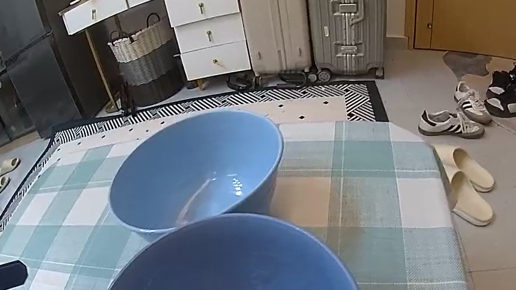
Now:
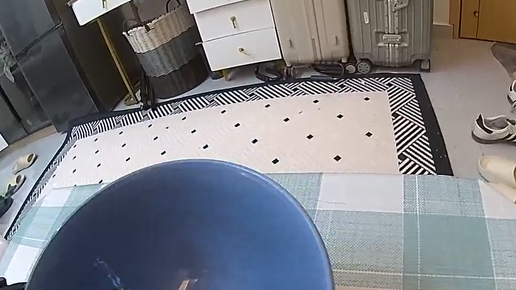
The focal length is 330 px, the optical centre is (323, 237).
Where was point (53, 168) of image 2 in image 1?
[37, 170]
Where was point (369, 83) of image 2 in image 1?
[328, 90]
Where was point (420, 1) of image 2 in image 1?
[374, 16]
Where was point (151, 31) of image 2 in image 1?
[134, 43]
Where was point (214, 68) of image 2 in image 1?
[190, 78]
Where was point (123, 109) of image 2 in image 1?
[105, 116]
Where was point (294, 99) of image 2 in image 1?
[262, 104]
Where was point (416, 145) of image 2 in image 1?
hidden
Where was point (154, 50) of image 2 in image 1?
[137, 60]
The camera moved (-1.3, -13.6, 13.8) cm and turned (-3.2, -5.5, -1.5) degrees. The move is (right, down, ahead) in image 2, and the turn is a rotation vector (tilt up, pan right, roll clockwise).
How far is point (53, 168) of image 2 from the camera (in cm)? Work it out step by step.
In image 1: (37, 170)
Lens distortion: too large to triangulate
Depth by eye: about 140.0 cm
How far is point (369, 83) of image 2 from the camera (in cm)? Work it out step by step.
In image 1: (328, 90)
Lens distortion: too large to triangulate
Depth by eye: about 132.4 cm
